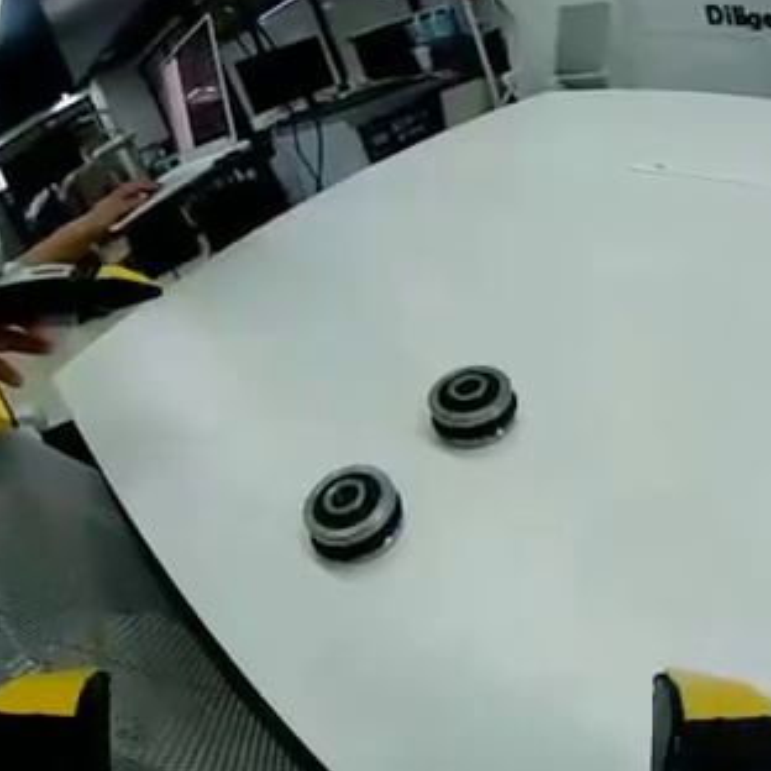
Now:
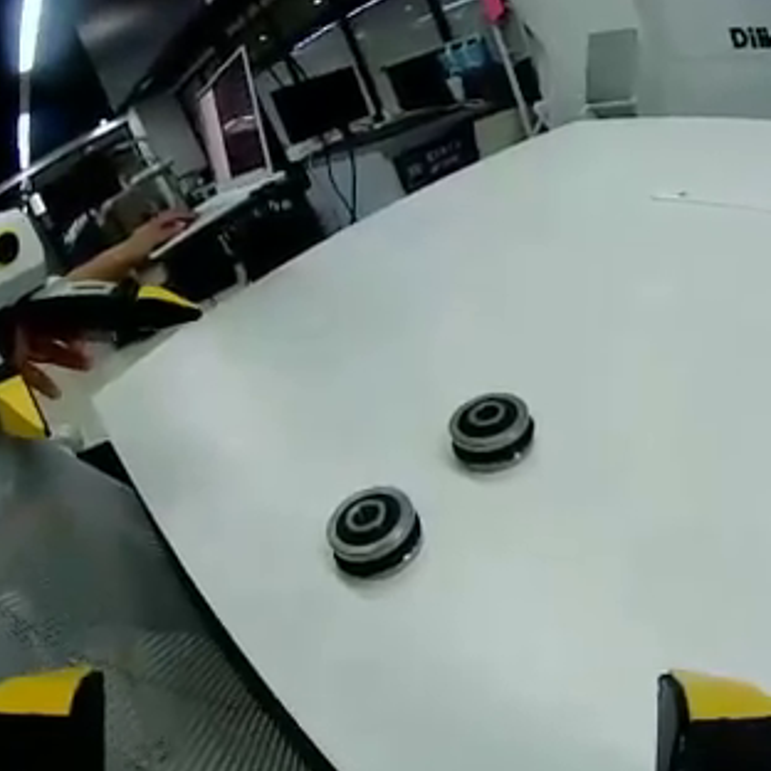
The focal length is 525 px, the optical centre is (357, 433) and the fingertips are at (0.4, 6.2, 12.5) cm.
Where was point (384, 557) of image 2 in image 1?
[365, 541]
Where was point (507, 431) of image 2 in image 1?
[490, 406]
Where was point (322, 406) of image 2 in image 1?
[293, 380]
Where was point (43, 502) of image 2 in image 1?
[7, 488]
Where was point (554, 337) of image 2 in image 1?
[533, 307]
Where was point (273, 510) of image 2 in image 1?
[247, 489]
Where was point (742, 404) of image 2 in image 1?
[728, 378]
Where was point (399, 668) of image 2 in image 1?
[383, 655]
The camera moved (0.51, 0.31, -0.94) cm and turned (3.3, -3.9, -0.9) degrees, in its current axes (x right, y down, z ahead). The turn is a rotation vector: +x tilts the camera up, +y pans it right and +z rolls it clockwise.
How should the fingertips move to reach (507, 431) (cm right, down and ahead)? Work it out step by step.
In image 1: (490, 406)
Lens distortion: too large to triangulate
Depth: about 24.6 cm
Right of the camera: about 7.2 cm
Down from the camera: about -0.1 cm
From the fingertips = (right, down, depth) - fingertips = (7.2, -0.1, 24.6) - (0.4, 6.2, 12.5) = (6.8, -6.3, 12.1) cm
Would the fingertips close on that exact spot? no
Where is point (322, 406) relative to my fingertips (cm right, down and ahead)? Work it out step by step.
In image 1: (293, 380)
Lens distortion: small
Corrected for the turn = (293, 380) rotated by (-3.3, 3.9, 0.9) degrees = (330, 410)
Shift in x = 330 - 322 = 8 px, too small to triangulate
Depth: about 36.9 cm
Right of the camera = (x - centre x) * depth / focal length = (322 - 357) * 36.9 / 525 = -2.5 cm
Down from the camera = (y - centre y) * depth / focal length = (406 - 433) * 36.9 / 525 = -1.9 cm
From the fingertips = (right, down, depth) - fingertips = (-2.5, -1.9, 36.9) - (0.4, 6.2, 12.5) = (-2.9, -8.1, 24.4) cm
Would the fingertips close on that exact spot? no
